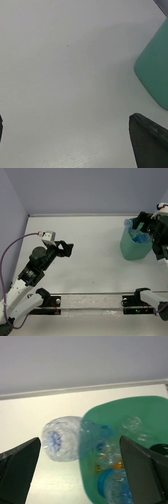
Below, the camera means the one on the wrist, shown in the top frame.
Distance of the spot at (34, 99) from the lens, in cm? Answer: 48.6 cm
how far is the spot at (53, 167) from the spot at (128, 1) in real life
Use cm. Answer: 66.1 cm
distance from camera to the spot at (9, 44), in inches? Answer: 21.6 in
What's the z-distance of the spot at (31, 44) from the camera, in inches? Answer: 22.4 in
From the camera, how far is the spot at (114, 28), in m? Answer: 0.725 m
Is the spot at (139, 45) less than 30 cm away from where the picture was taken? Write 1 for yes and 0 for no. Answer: 0
